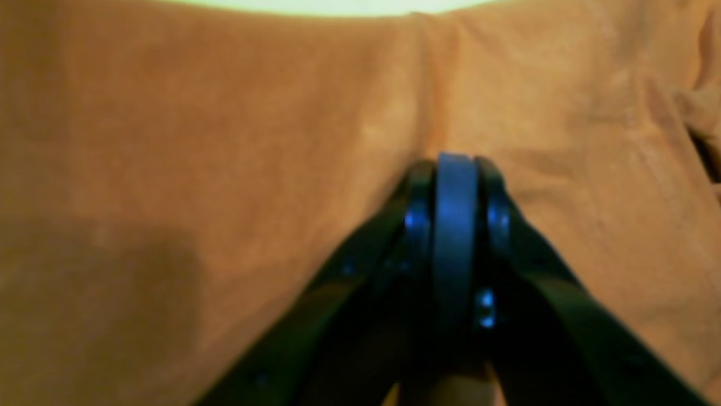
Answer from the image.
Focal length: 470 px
<question>From the camera's point of view, which is nearer: pixel (477, 189) or pixel (548, 299)? Reply in plain English.</question>
<answer>Going with pixel (548, 299).</answer>
<question>From the camera's point of view, which is nearer: pixel (322, 315) or pixel (448, 207)? Reply in plain English.</question>
<answer>Going with pixel (322, 315).</answer>
<question>From the camera's point of view, which is nearer: pixel (454, 309) or pixel (557, 314)? Reply in plain English.</question>
<answer>Going with pixel (557, 314).</answer>
<question>Compute the norm of the vector from pixel (557, 314) to pixel (322, 315). Use cm. A rough figure will do. Reply in plain English.</question>
<answer>Roughly 4 cm in a straight line.</answer>
<question>Camera distance of pixel (543, 258)? Use cm. A rough figure will do. Reply in plain English.</question>
<answer>The camera is 8 cm from pixel (543, 258).</answer>
<question>How much distance lies between pixel (548, 299) and pixel (448, 207), point to point? Use cm. A rough figure will do. Reply in plain English.</question>
<answer>I'd say 3 cm.</answer>
<question>Give me the direct distance from pixel (477, 189) to pixel (454, 309). Use cm. A rough figure will do. Reply in plain English.</question>
<answer>Straight line: 3 cm.</answer>
